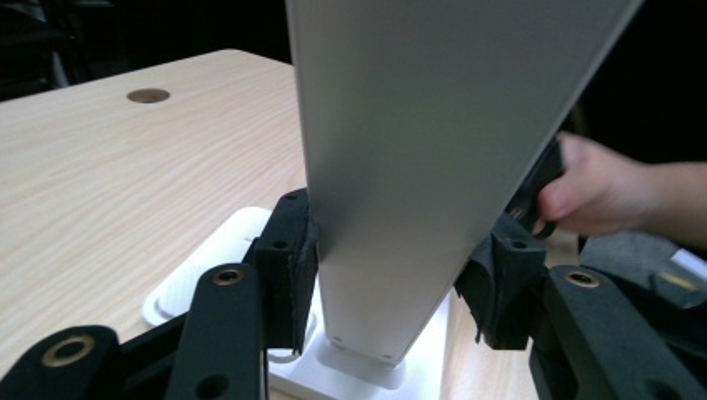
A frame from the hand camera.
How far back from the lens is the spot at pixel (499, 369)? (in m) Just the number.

0.218

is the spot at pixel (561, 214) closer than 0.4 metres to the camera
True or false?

True

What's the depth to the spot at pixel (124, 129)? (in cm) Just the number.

38.6

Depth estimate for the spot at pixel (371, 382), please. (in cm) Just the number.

18.3

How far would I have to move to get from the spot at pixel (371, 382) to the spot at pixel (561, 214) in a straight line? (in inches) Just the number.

6.1

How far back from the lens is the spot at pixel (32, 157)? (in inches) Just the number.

12.7

